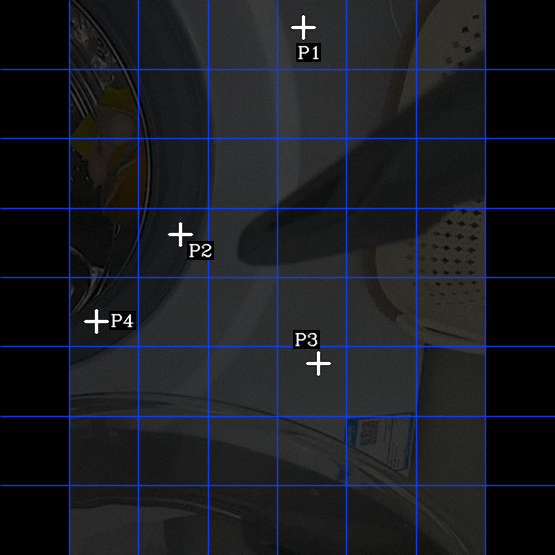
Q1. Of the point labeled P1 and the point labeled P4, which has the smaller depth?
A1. The point labeled P4 is closer to the camera.

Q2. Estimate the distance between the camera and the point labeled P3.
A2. Close to 60.9 centimetres.

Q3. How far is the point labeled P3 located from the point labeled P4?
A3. Close to 23.1 centimetres.

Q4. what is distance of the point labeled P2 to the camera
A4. Depth: 53.2 centimetres.

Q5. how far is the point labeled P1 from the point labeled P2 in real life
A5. It comes to 20.8 centimetres.

